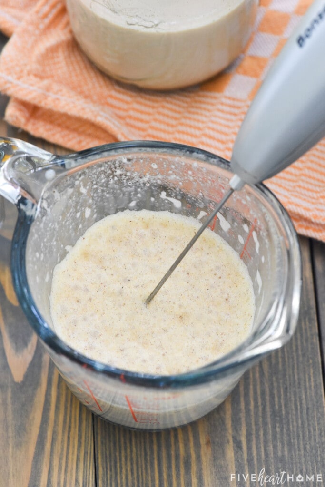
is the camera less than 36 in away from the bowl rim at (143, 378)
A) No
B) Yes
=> B) Yes
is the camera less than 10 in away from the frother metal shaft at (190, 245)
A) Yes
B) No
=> B) No
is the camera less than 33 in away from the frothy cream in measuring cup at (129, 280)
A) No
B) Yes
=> B) Yes
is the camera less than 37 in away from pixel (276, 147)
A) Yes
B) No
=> A) Yes
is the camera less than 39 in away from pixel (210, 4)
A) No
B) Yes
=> B) Yes
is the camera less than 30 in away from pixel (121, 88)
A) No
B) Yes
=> B) Yes
